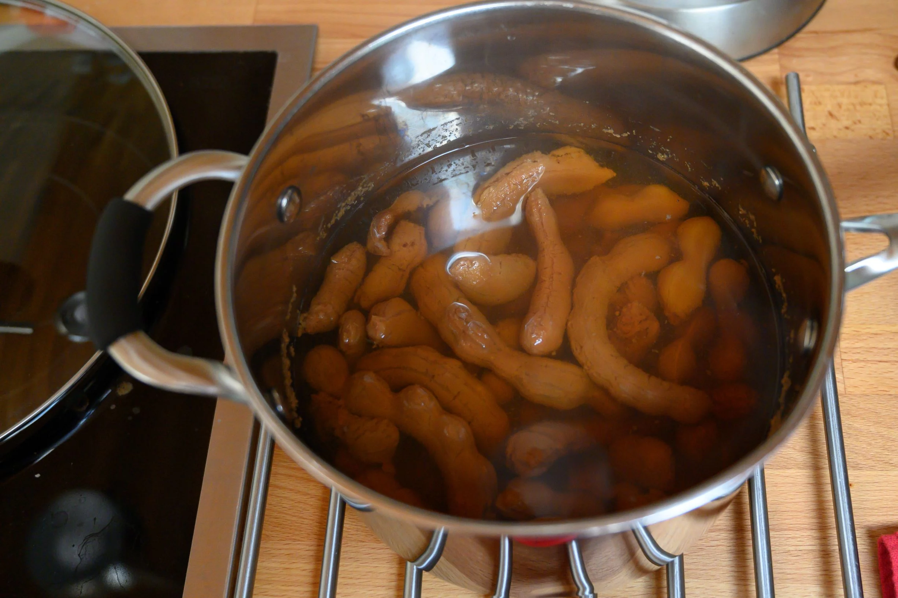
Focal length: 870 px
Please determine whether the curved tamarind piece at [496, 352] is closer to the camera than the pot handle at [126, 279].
No
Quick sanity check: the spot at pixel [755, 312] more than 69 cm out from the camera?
No
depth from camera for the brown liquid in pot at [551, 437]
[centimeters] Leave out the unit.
38
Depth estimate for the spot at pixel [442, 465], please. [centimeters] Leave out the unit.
38
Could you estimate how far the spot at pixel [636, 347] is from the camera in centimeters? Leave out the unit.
41
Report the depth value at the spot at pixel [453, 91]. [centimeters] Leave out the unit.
45
